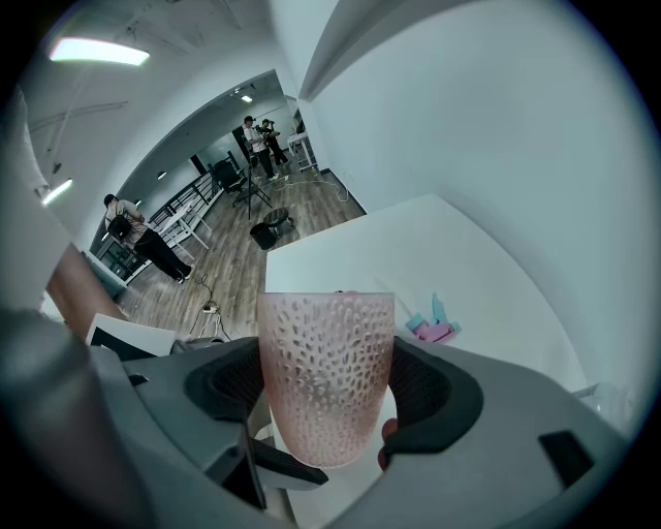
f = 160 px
Question: Of pixel <241, 307> and pixel <250, 216>, which one is farther from the camera?
(A) pixel <241, 307> (B) pixel <250, 216>
Answer: B

Question: what depth is pixel <320, 128> at
(A) 7.1 feet (B) 13.8 feet (C) 26.8 feet (D) 52.2 feet
Answer: A

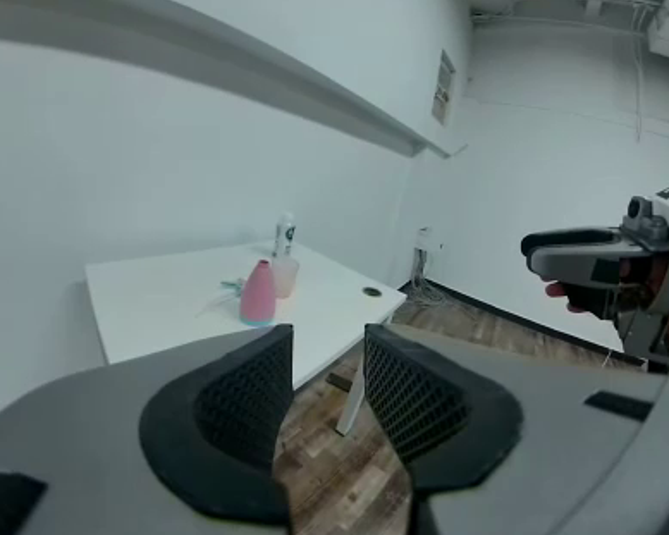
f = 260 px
Question: Of pixel <288, 344> and pixel <405, 30>, which one is farther from the camera?
(A) pixel <288, 344> (B) pixel <405, 30>
Answer: B

Question: what depth is pixel <274, 12> at
(A) 1.8 feet (B) 0.5 feet (C) 1.2 feet (D) 0.8 feet
Answer: A

